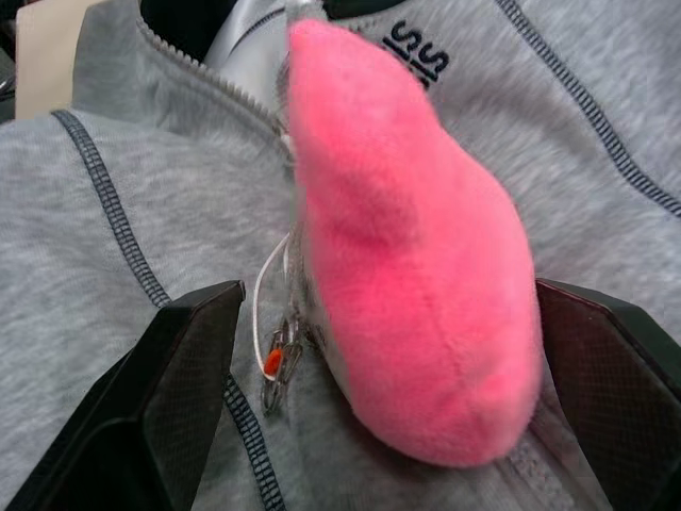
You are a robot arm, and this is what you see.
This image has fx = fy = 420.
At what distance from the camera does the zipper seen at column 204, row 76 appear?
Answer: 170 mm.
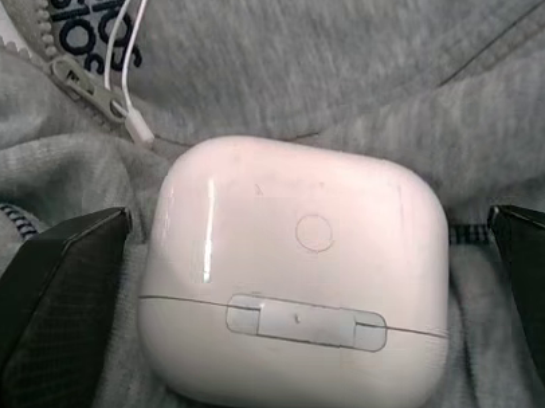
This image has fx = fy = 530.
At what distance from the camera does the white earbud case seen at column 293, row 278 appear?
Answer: 82 mm.
